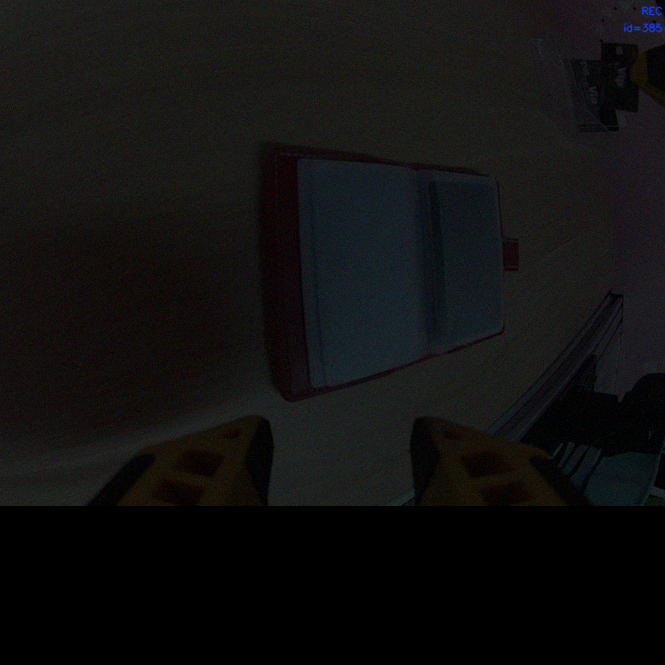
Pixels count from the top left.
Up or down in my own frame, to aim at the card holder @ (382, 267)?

Up.

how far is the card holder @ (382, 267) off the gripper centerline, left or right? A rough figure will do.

19 mm to the right.

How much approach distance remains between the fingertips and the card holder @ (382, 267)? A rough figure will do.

76 mm.

